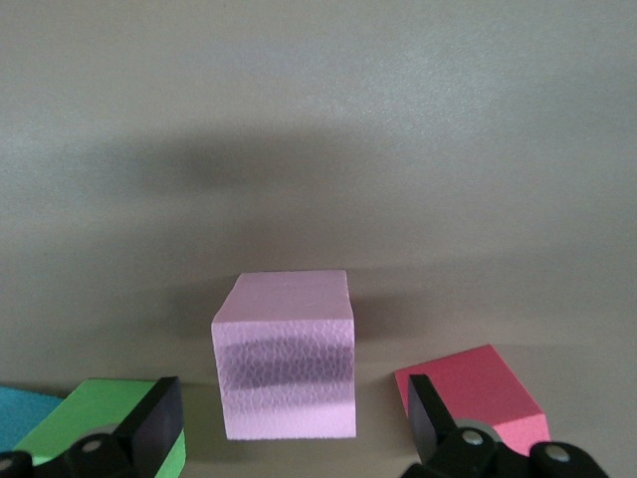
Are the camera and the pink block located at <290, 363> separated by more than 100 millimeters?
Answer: Yes.
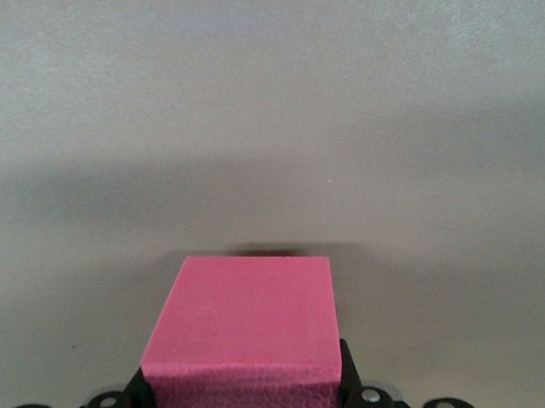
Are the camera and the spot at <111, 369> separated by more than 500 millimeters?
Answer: No.
